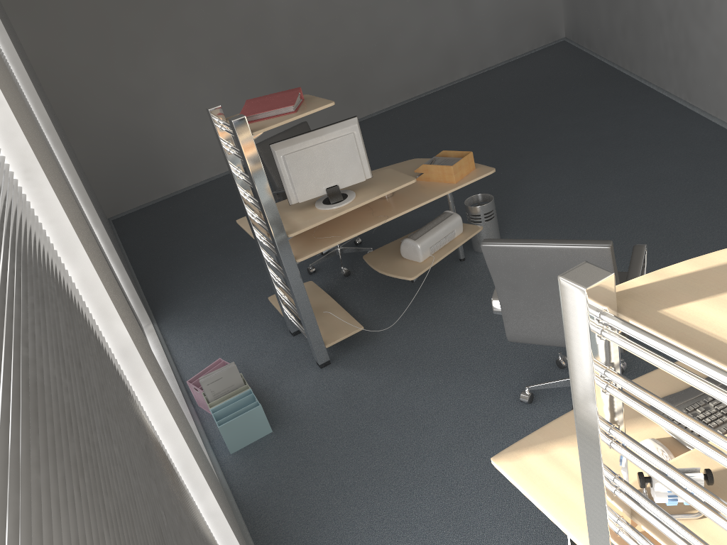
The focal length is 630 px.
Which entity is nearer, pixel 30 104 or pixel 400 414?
pixel 400 414

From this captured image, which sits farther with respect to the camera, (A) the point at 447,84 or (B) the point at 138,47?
(A) the point at 447,84

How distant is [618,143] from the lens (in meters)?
5.61

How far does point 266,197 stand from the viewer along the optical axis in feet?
10.8

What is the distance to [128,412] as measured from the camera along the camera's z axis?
1517 millimetres

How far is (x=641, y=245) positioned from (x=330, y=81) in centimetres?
607

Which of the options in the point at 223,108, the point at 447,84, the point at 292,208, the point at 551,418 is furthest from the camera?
the point at 447,84

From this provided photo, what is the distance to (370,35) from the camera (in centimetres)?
805

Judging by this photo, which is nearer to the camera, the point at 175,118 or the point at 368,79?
the point at 175,118

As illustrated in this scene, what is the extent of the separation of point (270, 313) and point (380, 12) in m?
5.08

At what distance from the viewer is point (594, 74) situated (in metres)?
7.57

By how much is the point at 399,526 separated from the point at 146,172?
5861 mm

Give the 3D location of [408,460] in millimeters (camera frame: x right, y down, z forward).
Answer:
(215, 896, 3003)

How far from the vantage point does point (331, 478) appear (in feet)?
9.92

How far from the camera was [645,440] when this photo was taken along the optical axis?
1820 mm

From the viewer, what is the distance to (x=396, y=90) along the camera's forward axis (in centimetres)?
848

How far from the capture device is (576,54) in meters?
8.56

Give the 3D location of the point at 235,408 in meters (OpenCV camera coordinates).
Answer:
(-0.70, 0.74, 3.42)

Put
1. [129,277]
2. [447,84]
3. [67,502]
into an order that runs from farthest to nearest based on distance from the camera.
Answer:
[447,84] > [129,277] > [67,502]

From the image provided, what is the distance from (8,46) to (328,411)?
2.89 m

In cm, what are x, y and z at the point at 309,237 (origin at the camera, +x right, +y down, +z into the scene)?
(-32, -21, 371)

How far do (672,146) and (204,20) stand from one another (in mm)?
5078

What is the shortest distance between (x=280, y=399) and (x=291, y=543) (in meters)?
1.02
